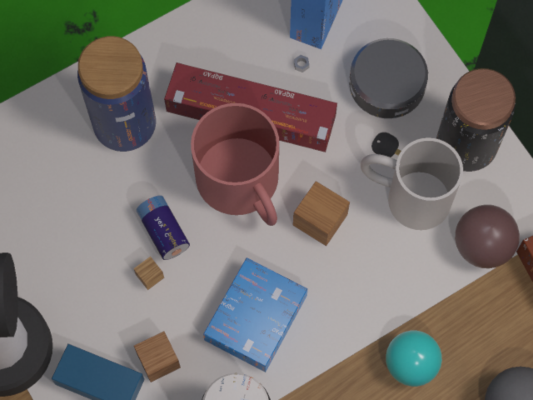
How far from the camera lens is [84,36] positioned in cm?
257.2

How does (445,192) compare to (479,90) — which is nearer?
(479,90)

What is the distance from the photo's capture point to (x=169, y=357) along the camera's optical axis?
1371mm

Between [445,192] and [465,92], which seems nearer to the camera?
[465,92]

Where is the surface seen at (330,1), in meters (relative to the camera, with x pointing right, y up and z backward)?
(0.068, 0.212, -1.450)

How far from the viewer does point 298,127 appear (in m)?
1.454

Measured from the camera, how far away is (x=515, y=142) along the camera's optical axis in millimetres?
1487

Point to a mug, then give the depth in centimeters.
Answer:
[421, 177], 146.9 centimeters

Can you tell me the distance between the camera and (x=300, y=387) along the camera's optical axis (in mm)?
1397

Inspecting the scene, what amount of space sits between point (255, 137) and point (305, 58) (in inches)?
4.48

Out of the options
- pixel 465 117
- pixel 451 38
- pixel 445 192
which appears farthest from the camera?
pixel 451 38

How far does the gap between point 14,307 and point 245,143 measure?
35.7 cm

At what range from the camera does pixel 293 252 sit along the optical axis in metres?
1.445

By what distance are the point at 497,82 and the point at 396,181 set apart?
0.469 ft

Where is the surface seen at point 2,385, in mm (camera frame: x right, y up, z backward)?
(-264, -186, -1361)

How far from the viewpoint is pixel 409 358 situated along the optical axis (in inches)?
53.21

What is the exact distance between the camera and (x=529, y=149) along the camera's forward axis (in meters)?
2.247

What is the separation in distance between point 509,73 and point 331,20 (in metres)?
0.698
